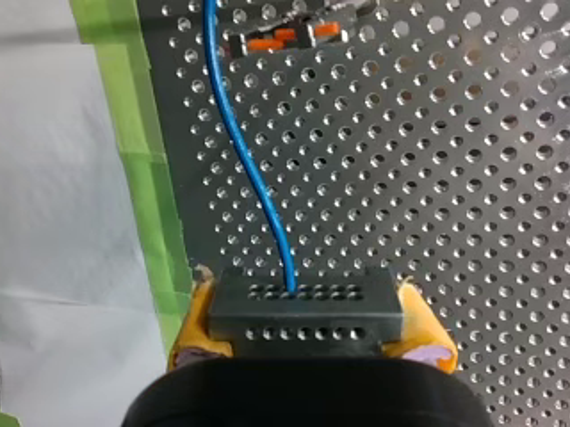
Distance (the table located at (496, 178), point (276, 157)) = 15 centimetres.
closer one (point (73, 314), the connector located at (305, 314)) = The connector located at (305, 314).
farther from camera (the table located at (496, 178) vs point (264, 233)) = Point (264, 233).
est. distance point (73, 314) to the connector located at (305, 314) = 48 centimetres.
point (560, 326) distance to camera = 37 centimetres.
measured distance point (264, 233) to point (56, 253) = 22 centimetres.
depth diff point (56, 253) - point (276, 157) = 13 centimetres.
